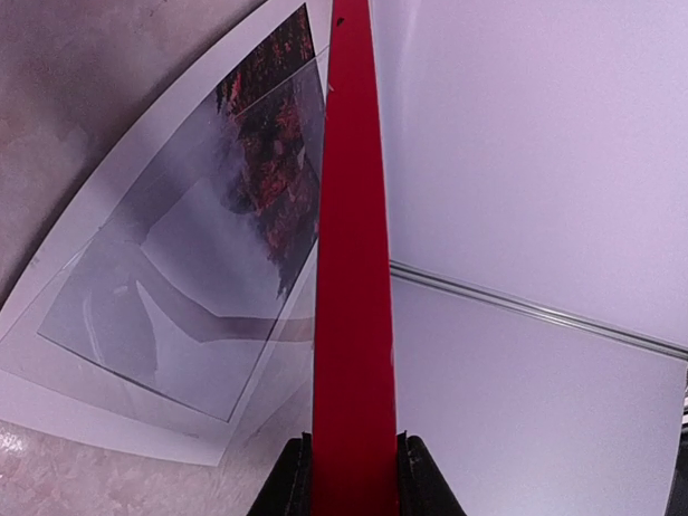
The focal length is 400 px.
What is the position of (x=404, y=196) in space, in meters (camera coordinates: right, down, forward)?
(0.123, -0.126, 0.789)

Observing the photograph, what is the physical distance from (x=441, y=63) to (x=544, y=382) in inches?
30.55

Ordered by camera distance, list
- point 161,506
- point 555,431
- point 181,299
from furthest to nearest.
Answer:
point 555,431, point 161,506, point 181,299

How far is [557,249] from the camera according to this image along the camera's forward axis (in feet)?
2.395

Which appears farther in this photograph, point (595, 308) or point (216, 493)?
point (595, 308)

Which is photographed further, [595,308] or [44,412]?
[595,308]

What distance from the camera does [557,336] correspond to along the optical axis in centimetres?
91.3

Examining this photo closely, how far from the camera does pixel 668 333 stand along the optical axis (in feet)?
2.562

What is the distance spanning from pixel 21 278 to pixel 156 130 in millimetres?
110

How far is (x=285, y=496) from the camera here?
0.066m

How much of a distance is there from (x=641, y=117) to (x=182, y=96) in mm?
554

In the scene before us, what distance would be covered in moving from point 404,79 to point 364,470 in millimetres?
564

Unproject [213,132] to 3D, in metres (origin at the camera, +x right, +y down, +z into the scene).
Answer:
(-0.088, -0.084, 0.247)

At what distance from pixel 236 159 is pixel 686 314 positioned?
1013 mm

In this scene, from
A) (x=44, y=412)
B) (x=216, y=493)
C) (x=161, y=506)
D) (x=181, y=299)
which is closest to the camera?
(x=44, y=412)

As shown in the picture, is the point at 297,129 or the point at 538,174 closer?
the point at 297,129

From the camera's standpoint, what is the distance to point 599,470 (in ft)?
2.362

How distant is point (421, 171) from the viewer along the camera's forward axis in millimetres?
705

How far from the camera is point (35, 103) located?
12.3 cm

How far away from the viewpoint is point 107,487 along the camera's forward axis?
0.216 metres

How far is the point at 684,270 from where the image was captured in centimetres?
59.3

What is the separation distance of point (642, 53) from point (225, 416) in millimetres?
639

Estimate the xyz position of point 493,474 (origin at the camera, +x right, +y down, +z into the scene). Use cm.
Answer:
(34.1, 49.6, 76.9)
